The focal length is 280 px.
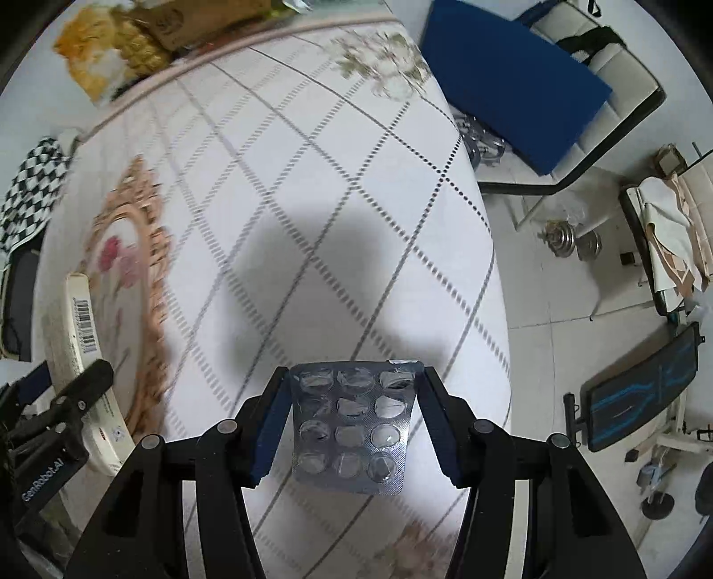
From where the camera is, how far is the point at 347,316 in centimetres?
17.0

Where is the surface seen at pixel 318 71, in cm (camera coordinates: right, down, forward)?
(-4.0, -25.6, 22.2)

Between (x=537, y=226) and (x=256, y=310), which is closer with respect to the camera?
(x=256, y=310)

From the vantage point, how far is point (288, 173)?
0.19 metres

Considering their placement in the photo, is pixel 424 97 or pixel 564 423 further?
pixel 564 423

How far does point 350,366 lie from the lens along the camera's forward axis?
12.0 centimetres

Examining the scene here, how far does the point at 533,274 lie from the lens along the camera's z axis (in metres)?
0.89

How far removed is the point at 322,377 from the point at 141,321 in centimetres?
18.1

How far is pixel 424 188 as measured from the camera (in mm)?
182

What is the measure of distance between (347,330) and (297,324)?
32mm

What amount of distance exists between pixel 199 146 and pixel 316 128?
0.414ft

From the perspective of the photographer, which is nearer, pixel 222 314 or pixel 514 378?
pixel 222 314

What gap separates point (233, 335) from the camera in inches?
6.85

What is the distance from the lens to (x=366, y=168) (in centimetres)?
18.7

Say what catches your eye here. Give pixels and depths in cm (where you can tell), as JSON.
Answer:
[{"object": "blue-seated chair", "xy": [512, 80]}, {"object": "empty silver blister pack", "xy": [351, 427], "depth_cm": 11.5}]

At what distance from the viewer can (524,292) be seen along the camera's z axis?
34.80 inches

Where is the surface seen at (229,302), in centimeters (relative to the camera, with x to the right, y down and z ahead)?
(-8.7, 0.0, 17.8)

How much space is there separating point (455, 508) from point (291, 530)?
0.12 m
